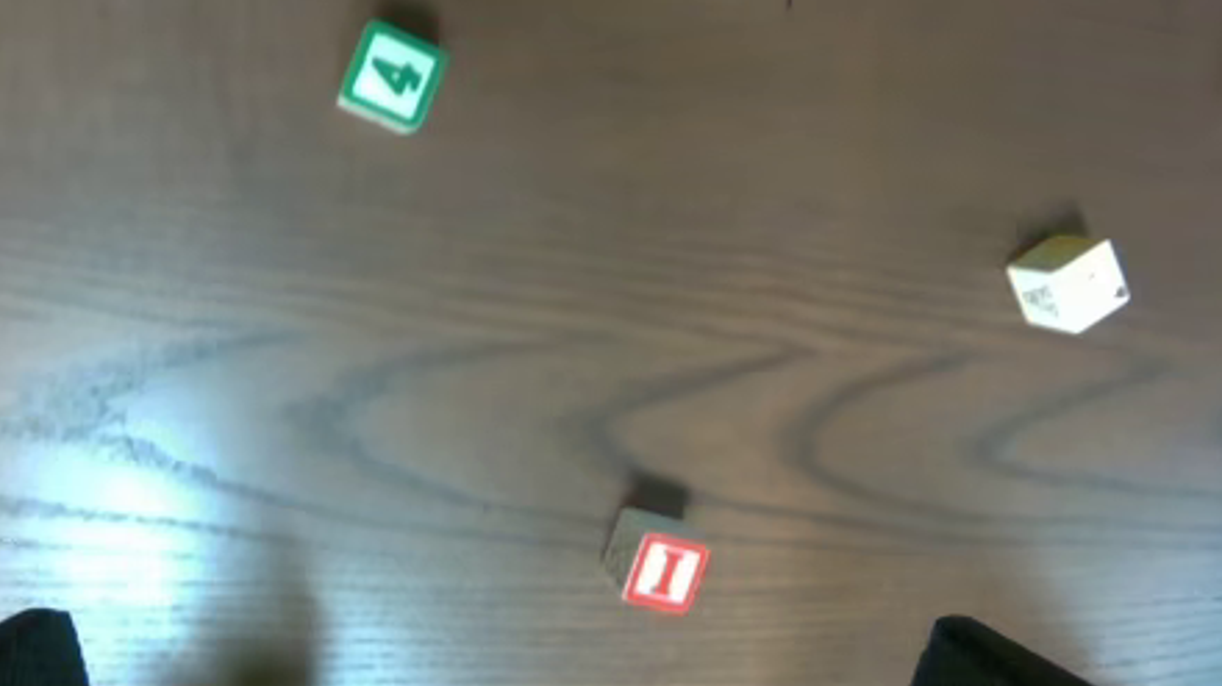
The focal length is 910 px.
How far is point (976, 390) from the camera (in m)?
0.416
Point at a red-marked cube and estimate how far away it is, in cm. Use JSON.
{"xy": [654, 559], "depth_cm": 36.6}
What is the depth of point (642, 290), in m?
0.376
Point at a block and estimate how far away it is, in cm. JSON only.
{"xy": [1067, 279], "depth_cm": 38.0}
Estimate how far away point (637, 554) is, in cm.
36.4
